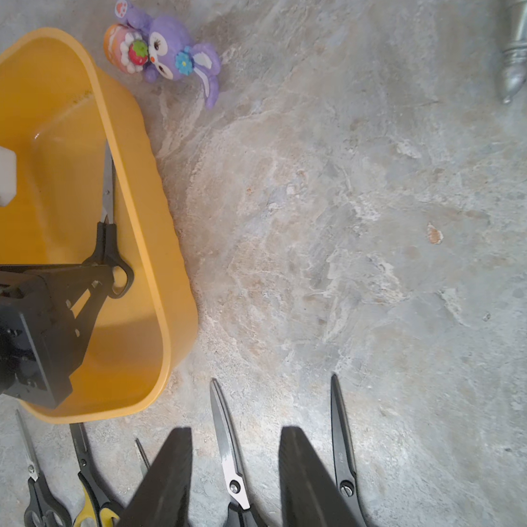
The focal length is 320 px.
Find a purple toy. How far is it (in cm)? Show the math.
Pixel: (180, 58)
Edge pixels: (153, 82), (179, 21)
Size in the image = sqrt((179 - 153)**2 + (82 - 21)**2) = 66 px
True size ~ 4.6 cm
Distance from the camera = focal length * true size / size in the image = 320 * 4.6 / 66 = 22.3 cm
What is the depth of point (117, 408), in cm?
23.3
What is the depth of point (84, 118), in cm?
28.3
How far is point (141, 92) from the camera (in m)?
0.26
